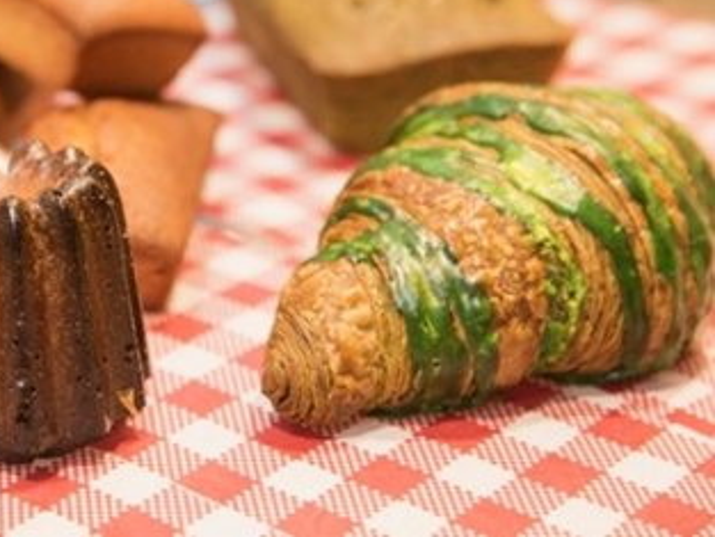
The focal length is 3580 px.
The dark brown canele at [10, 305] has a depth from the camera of 25.3 in.
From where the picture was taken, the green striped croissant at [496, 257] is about 26.1 in away.
